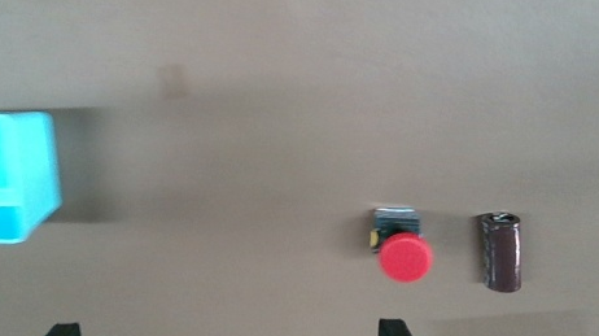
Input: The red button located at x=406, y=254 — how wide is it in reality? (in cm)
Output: 3.8
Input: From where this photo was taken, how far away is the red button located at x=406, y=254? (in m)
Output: 0.371
